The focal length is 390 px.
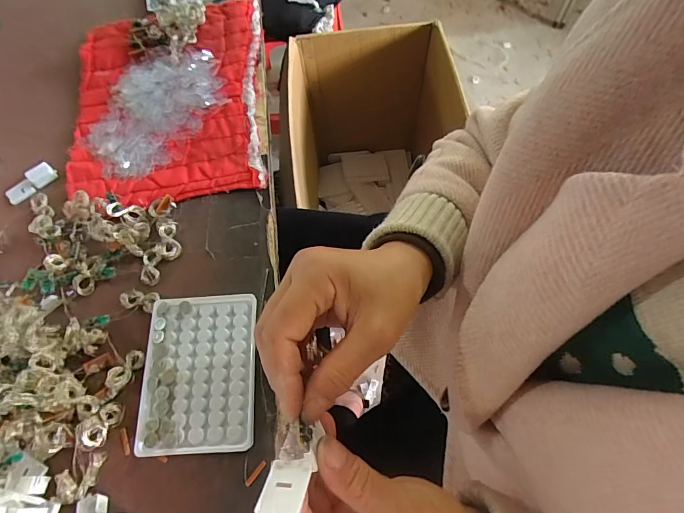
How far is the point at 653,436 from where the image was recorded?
0.170 m

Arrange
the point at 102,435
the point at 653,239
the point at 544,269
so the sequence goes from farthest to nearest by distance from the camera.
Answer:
the point at 102,435
the point at 544,269
the point at 653,239

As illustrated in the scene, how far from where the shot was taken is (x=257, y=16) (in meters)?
0.523

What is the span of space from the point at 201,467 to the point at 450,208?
292mm

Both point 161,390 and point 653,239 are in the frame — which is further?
point 161,390

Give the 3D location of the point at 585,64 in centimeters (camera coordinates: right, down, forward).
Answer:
(12.2, -9.6, 19.4)

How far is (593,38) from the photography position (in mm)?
194

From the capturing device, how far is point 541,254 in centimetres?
19.7

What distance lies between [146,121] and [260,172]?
0.161 metres

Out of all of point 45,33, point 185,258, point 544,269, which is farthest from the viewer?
point 45,33

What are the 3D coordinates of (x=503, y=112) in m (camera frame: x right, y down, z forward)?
(0.137, -0.121, 0.327)

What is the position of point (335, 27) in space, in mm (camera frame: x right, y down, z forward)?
(-16, -527, 887)

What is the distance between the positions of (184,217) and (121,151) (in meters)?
0.116

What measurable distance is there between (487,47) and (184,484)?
169.8 centimetres

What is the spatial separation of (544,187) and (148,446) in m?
0.345

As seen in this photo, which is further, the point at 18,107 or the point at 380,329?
the point at 18,107

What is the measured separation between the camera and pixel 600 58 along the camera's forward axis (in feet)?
0.617

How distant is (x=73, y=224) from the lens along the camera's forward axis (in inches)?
15.99

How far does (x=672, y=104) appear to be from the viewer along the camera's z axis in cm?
18.3

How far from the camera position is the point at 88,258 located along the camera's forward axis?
392 millimetres

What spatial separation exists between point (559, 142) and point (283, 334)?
0.179 meters

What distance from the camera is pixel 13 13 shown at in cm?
56.6

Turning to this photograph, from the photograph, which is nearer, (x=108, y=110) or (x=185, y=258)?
(x=185, y=258)
